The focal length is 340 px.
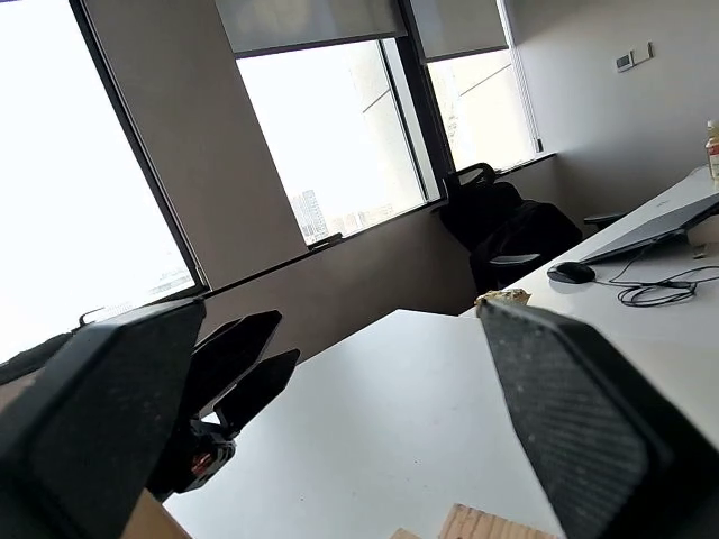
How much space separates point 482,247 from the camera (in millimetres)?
1609

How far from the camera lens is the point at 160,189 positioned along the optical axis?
139.7 cm

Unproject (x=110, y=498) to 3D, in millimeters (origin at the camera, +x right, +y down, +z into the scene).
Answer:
(-45, 39, 64)

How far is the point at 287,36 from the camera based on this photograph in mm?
1619

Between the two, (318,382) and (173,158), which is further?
(173,158)

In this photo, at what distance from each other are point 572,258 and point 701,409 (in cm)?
61.4

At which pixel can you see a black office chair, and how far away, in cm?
(506, 230), 162.1 cm

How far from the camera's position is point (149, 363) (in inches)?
2.92

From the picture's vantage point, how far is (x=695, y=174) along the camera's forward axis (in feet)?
3.980

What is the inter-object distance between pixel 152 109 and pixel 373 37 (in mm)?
1198

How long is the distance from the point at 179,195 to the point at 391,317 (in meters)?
1.014

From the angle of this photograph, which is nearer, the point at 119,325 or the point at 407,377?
the point at 119,325

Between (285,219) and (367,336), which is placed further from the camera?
(285,219)

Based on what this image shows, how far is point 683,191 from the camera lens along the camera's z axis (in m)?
1.084

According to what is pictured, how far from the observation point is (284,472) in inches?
19.53

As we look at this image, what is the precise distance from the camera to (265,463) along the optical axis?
53.2 centimetres

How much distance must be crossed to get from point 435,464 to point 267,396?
0.261m

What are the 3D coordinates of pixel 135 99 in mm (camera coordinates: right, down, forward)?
(-817, -730, 1311)
